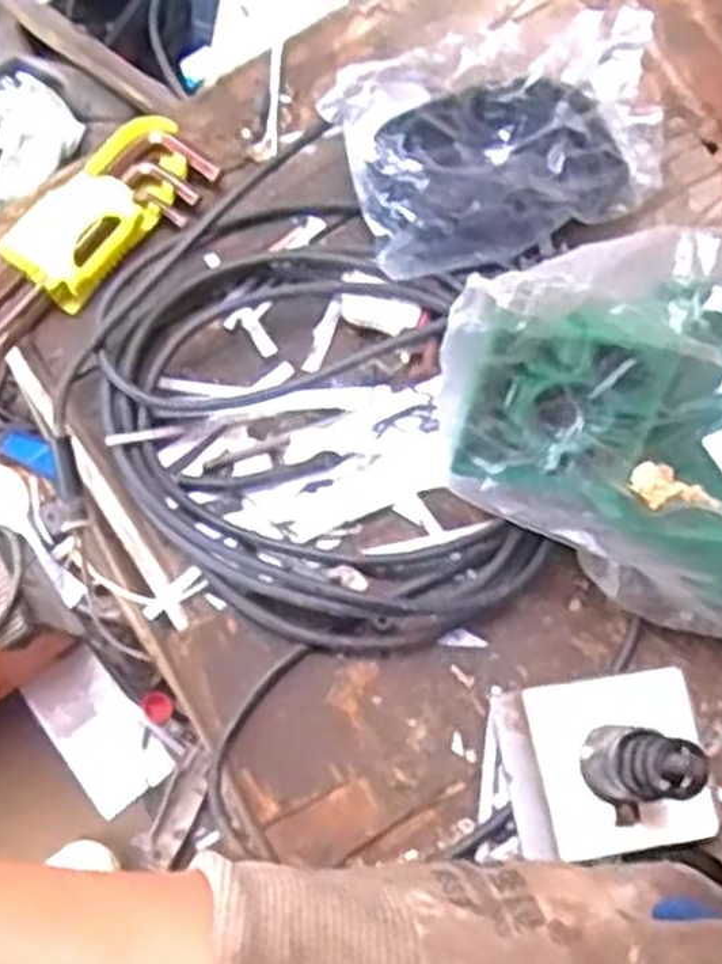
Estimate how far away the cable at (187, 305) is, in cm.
53.0
